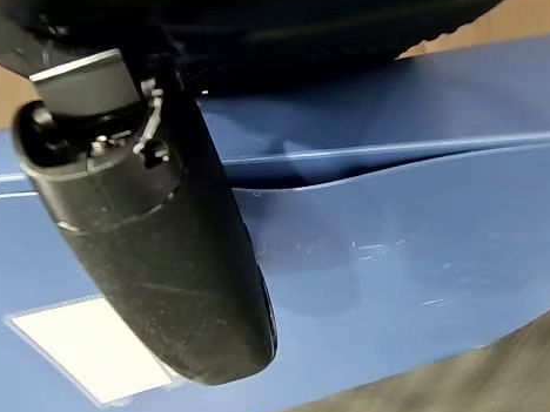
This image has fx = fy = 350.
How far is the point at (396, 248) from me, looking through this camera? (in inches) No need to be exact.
Approximately 5 in.
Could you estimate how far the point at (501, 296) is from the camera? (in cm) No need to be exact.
Approximately 17 cm.
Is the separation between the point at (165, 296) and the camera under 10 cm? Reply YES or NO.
YES.
